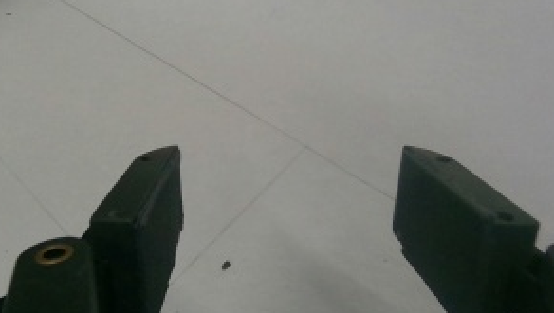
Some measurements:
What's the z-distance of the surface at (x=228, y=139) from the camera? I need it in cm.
18.2cm.

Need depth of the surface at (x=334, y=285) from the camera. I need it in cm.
14.1cm.

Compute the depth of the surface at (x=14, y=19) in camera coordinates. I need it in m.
0.255m.

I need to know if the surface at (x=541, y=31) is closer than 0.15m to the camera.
No.

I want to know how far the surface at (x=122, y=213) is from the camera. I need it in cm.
7.0cm.

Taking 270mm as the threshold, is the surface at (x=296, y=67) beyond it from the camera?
No.

